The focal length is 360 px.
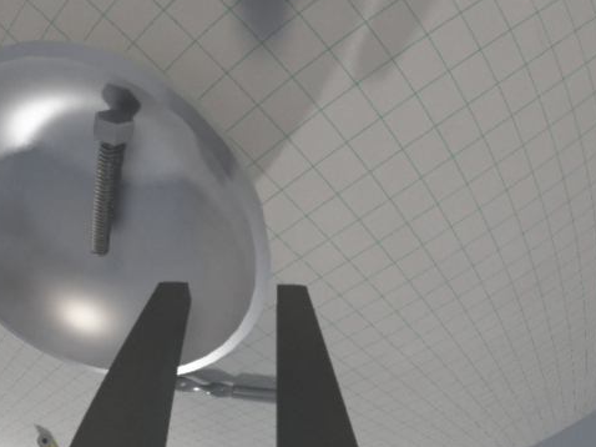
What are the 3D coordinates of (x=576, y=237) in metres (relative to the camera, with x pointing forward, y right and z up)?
(0.117, 0.114, -0.004)

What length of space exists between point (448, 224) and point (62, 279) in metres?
0.129

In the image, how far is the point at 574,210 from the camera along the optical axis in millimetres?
110

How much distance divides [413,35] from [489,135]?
0.037 m

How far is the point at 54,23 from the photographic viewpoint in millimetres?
69

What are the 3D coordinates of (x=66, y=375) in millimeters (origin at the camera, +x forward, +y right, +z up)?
(156, -125, -81)

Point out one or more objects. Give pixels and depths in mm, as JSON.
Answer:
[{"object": "bowl", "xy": [39, 201], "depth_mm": 93}]

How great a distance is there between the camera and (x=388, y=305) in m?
0.130

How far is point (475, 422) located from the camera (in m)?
0.209

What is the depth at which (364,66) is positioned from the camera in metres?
0.083

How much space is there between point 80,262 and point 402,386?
15.7 cm

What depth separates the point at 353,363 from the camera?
0.151 m

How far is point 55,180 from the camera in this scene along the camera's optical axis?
90 millimetres

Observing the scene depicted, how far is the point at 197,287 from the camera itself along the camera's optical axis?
10.4 centimetres
